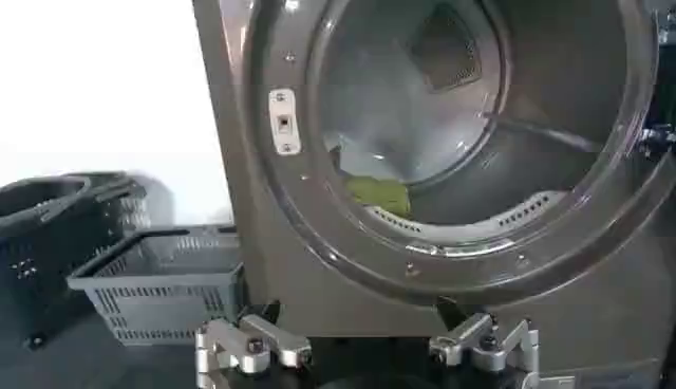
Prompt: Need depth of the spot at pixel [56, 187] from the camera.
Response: 25.7 inches

